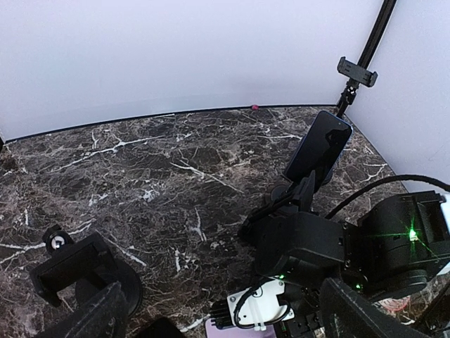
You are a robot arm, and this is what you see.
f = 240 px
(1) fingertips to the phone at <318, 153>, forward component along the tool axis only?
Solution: Roughly 12.7 in ahead of the tips.
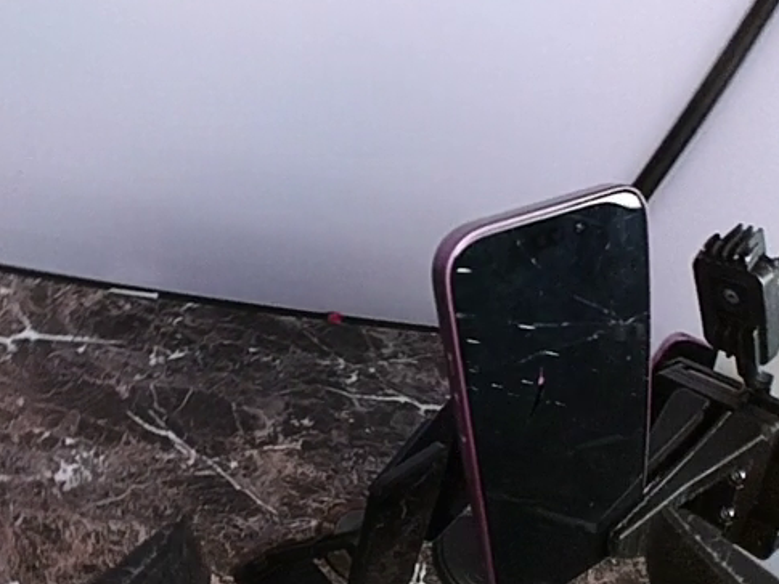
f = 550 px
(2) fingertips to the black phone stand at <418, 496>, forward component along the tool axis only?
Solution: Roughly 6.5 in ahead of the tips.
